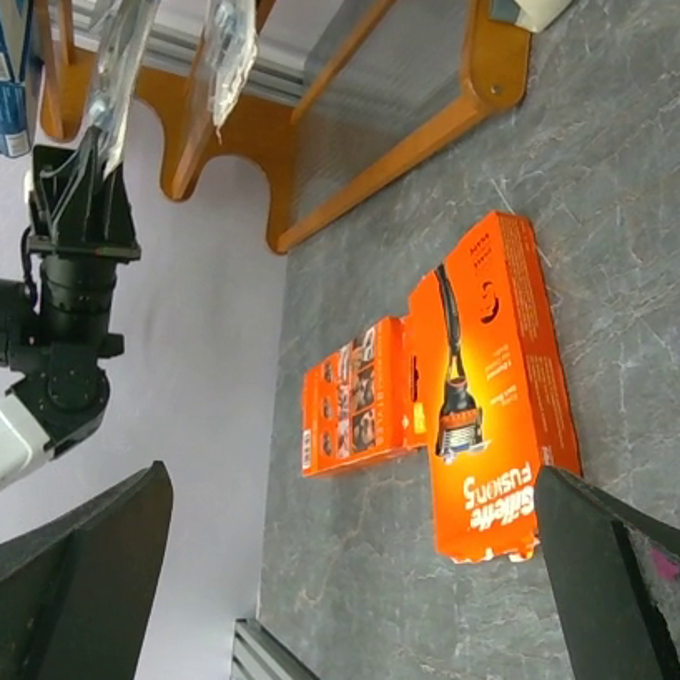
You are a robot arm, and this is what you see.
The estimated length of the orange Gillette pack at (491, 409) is 0.185m.
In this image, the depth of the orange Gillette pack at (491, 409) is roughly 0.346m.
